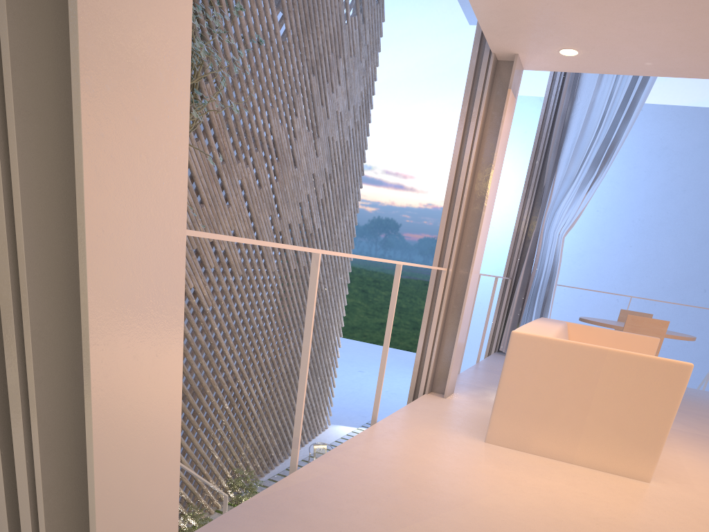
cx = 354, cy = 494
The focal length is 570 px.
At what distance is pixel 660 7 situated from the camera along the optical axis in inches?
56.7

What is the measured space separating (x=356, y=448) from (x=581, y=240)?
29.7 feet

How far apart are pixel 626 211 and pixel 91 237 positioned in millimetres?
10026

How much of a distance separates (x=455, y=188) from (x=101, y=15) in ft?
6.09

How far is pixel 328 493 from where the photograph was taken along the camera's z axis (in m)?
1.25

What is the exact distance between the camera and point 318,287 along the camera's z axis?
17.0 ft

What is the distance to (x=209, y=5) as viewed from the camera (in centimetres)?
275

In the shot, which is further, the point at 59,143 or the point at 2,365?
the point at 2,365

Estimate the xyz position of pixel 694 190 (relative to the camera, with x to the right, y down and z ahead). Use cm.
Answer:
(490, -440, 823)

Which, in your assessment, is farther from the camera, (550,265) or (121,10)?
(550,265)

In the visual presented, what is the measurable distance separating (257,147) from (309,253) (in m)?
1.22

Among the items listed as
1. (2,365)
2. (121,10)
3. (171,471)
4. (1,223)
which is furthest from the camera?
(171,471)

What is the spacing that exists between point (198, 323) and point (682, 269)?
26.7ft

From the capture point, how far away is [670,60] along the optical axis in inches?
68.7

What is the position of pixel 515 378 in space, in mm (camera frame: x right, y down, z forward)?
(485, -351, 1717)

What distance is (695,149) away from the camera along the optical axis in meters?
8.08

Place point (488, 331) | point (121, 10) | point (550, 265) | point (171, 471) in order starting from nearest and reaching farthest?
point (121, 10) < point (171, 471) < point (550, 265) < point (488, 331)

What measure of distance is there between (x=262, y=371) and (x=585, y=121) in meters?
2.70

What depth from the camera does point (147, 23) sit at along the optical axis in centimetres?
53

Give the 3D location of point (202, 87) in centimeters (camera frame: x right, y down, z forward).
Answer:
(-76, -205, 286)

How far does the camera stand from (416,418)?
1963mm

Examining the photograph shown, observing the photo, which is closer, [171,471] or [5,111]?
[5,111]

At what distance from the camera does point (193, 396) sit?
3.64m
